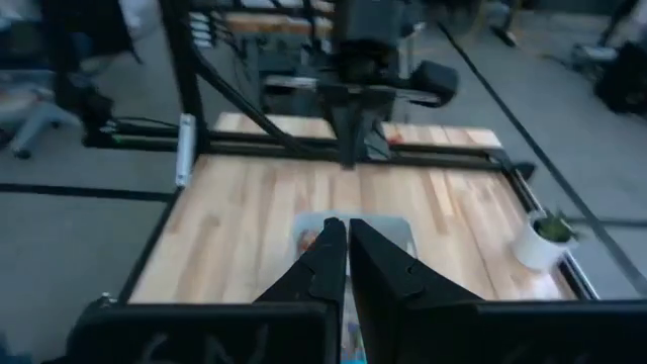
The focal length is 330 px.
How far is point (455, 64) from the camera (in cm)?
350.6
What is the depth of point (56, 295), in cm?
134.0
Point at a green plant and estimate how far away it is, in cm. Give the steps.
Location: (553, 229)
Edges: (545, 238), (566, 221)
Apparent span = √((566 − 545)² + (238 − 221)²) = 27 px
True span ≈ 4.3 cm
Depth = focal length × true span / apparent span = 330 × 4.3 / 27 = 52.6 cm
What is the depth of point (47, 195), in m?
1.76
